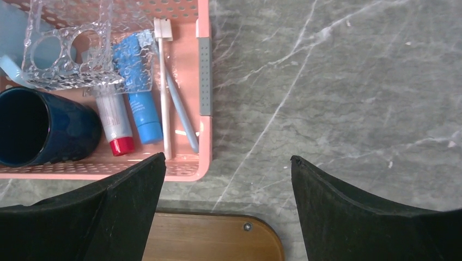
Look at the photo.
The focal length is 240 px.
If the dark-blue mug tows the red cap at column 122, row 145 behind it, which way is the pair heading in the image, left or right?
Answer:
left
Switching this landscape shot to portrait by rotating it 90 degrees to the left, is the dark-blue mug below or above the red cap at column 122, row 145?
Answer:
below
